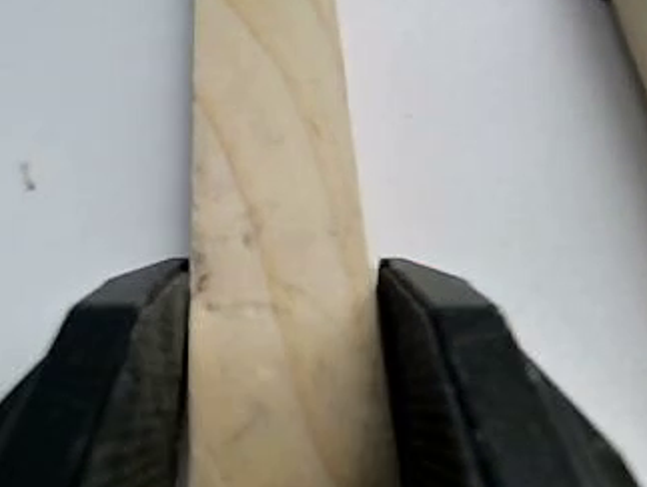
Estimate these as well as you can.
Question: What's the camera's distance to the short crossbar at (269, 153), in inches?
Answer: 3.9 inches, roughly.

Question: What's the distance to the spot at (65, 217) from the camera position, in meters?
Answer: 0.112 meters.

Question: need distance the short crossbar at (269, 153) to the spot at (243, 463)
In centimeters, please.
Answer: It comes to 4.8 centimeters.

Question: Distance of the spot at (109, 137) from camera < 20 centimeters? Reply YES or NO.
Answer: YES

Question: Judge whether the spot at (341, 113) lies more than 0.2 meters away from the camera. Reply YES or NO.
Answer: NO

